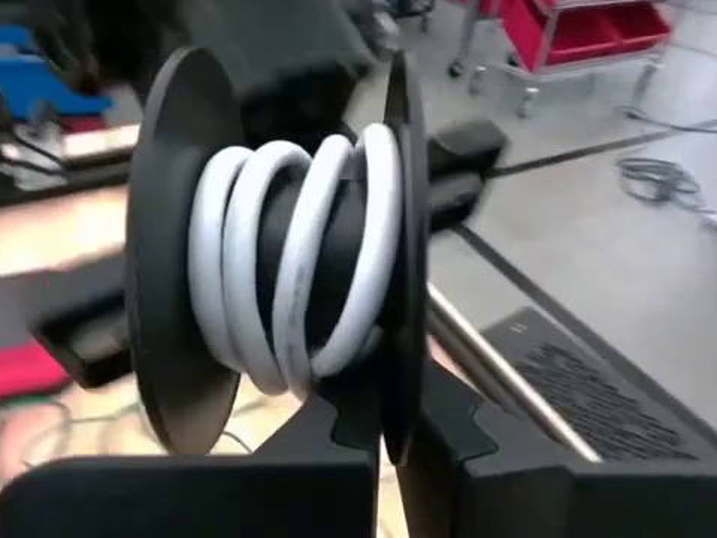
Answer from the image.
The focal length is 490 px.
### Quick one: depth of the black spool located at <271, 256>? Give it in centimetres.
8.7cm

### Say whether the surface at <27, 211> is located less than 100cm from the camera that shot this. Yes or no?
yes

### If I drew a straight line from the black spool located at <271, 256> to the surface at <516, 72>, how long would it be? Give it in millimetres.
3190mm

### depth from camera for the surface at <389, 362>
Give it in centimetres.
8.2cm

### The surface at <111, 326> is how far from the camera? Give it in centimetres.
14.8cm

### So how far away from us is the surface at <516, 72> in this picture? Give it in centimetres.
290.2cm

